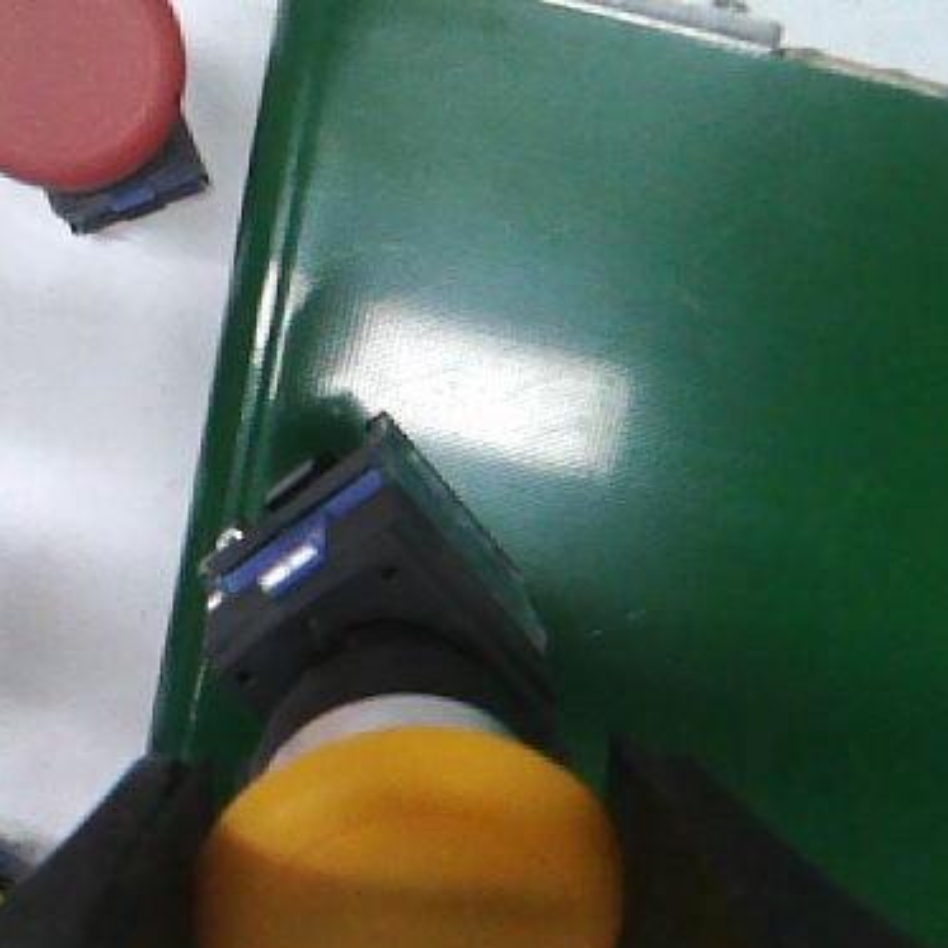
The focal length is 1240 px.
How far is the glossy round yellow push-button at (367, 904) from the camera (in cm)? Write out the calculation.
True span ≈ 3.8 cm
Edge pixels: (196, 904), (621, 904)
Apparent span = 621 - 196 = 425 px
Depth = focal length · true span / apparent span = 1240 · 3.8 / 425 = 11.1 cm
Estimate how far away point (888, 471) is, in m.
0.215
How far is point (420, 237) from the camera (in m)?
0.201
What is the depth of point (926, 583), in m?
0.219
